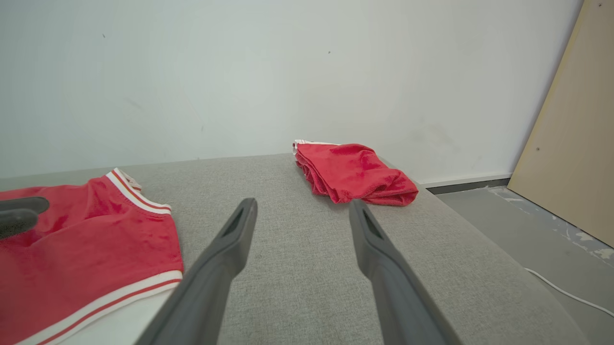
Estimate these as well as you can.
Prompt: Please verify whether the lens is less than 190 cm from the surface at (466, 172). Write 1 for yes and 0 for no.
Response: 1

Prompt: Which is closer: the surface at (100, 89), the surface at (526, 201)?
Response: the surface at (100, 89)

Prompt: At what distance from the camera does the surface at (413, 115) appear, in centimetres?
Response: about 82.6 cm

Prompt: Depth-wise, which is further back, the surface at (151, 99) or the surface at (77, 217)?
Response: the surface at (151, 99)

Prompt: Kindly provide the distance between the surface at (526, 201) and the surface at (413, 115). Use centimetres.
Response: about 66.3 cm

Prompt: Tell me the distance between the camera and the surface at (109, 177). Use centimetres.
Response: about 28.0 cm

